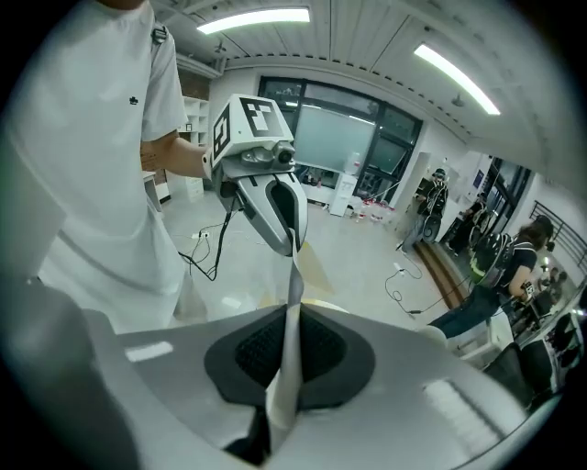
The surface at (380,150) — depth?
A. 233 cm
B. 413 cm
A.

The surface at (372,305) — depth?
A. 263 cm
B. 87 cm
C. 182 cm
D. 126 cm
D.

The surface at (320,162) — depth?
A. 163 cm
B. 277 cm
B.

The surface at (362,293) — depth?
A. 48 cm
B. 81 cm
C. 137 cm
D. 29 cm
C.

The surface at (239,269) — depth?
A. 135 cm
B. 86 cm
A.

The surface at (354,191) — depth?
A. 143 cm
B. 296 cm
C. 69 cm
B.

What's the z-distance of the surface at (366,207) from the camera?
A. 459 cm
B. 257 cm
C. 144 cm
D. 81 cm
B.

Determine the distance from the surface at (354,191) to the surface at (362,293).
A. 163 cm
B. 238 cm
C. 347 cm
B.

